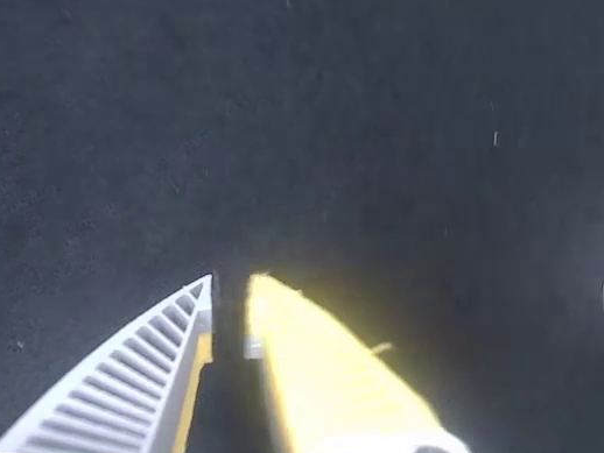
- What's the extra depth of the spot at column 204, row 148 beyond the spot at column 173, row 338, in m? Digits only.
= 0.062
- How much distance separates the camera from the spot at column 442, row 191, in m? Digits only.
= 0.203
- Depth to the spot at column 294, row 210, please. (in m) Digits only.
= 0.182
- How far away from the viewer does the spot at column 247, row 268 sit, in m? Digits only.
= 0.174
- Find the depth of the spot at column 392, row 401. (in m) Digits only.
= 0.093
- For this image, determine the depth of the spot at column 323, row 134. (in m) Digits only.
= 0.190
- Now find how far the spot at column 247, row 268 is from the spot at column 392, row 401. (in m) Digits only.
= 0.090
